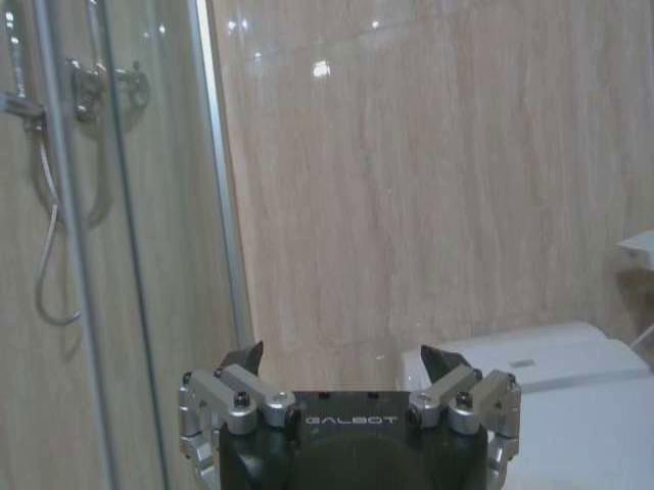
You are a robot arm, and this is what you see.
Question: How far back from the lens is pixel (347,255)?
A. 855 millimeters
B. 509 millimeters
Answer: A. 855 millimeters

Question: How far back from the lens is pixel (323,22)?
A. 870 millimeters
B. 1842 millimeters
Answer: A. 870 millimeters

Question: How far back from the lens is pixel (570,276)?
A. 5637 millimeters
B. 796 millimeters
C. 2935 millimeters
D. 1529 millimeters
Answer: B. 796 millimeters

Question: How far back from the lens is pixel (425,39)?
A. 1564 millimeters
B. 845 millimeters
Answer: B. 845 millimeters

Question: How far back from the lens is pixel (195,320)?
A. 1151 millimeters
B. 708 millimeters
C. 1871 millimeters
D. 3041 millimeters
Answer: B. 708 millimeters

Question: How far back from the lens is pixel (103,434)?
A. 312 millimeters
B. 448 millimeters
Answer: B. 448 millimeters

